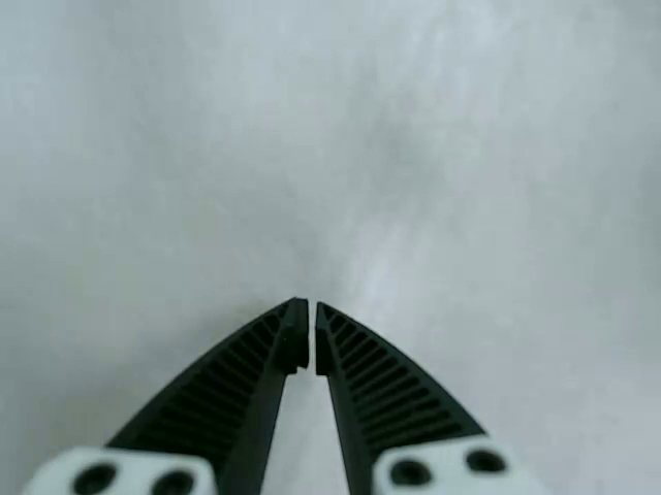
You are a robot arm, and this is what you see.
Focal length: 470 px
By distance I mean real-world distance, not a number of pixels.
point (x=522, y=316) to point (x=551, y=368) dist: 17 mm
point (x=448, y=321) to point (x=333, y=83) dist: 79 mm
point (x=401, y=177) to point (x=370, y=355) dist: 57 mm
front-most of point (x=370, y=355), point (x=306, y=294): point (x=370, y=355)
point (x=401, y=177) z distance from camera: 138 mm
point (x=333, y=83) z-depth: 140 mm
camera-to-point (x=448, y=321) distance: 136 mm
camera-to-point (x=522, y=316) distance: 134 mm
